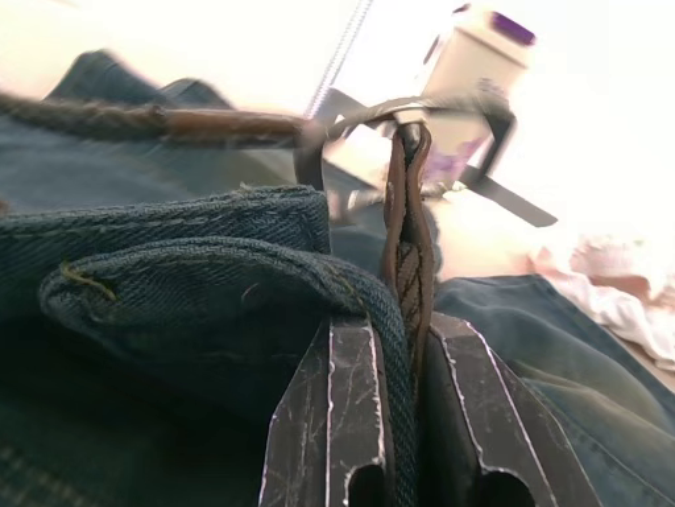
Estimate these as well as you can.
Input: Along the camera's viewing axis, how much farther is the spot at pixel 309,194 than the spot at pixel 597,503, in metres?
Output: 0.04m.
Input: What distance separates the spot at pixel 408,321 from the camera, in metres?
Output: 0.08m.
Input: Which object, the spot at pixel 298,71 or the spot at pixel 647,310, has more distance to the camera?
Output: The spot at pixel 298,71.
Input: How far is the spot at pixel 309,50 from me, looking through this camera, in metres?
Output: 0.77m.
